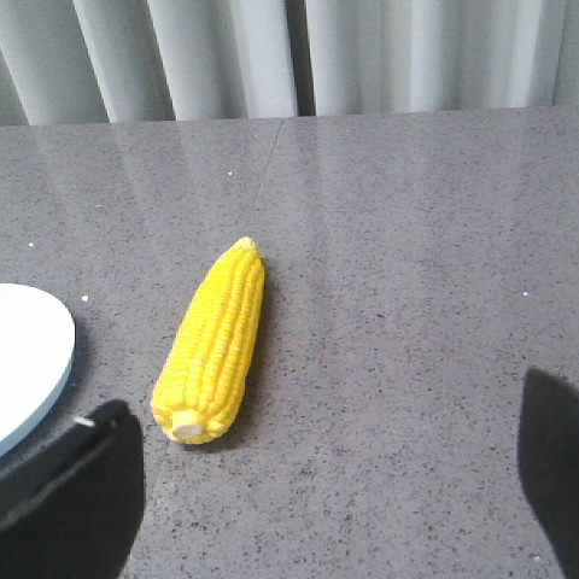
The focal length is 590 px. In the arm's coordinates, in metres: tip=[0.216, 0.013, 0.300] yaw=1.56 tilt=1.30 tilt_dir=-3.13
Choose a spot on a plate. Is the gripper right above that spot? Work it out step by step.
Plate: pixel (6, 332)
Going straight down, the gripper lands: below the image
Gap right in the image ≈ -0.255 m
Gap up in the image ≈ 0.251 m
Image right, in the arm's axes = (cos(yaw), sin(yaw)) = (cos(1.56), sin(1.56)) = (0.011, 1.000)
Image up, in the arm's axes = (-sin(yaw), cos(yaw)) = (-1.000, 0.011)
Move = gap right * image right + gap up * image up = -0.255 * (0.011, 1.000) + 0.251 * (-1.000, 0.011) = (-0.254, -0.252) m
New position = tip + move = (0.216, 0.013) + (-0.254, -0.252) = (-0.038, -0.239) m
Distance to move = sqrt((-0.254)^2 + (-0.252)^2) = 0.358 m
Lined up (within 0.02 m)? 0.358 >= 0.02, so no
